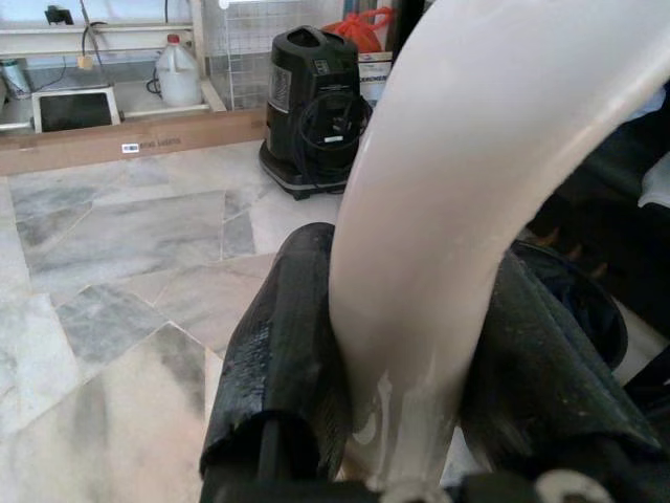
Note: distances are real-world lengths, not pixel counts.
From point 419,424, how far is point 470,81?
56 mm

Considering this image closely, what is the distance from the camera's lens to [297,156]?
112.1cm

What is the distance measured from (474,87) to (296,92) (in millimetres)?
1100

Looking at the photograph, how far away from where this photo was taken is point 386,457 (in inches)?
2.77

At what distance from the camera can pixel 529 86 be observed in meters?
0.066

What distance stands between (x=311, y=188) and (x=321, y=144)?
0.422 feet

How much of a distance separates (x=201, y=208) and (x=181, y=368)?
49.5cm

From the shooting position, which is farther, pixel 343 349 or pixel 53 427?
pixel 53 427

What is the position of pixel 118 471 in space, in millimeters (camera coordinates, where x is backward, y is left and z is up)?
(-689, 351, -371)

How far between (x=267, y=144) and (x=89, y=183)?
0.521 m

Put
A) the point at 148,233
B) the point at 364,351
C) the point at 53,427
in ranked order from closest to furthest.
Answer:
the point at 364,351, the point at 53,427, the point at 148,233

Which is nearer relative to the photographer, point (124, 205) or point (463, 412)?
point (463, 412)

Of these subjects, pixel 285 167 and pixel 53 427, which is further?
pixel 285 167

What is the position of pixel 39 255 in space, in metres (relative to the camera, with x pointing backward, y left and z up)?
(-1.004, 0.700, -0.028)

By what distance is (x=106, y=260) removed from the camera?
100.6 cm

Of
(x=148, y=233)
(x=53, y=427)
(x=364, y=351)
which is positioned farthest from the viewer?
(x=148, y=233)

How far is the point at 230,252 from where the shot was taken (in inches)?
41.71

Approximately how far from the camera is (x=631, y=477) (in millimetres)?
67

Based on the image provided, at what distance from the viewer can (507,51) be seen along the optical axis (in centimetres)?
6.7

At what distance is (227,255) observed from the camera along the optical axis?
3.444 ft

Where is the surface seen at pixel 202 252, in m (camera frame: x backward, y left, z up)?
(-1.053, 0.327, -0.021)

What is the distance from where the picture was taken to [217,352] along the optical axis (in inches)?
33.64

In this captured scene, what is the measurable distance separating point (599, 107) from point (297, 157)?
1085 mm
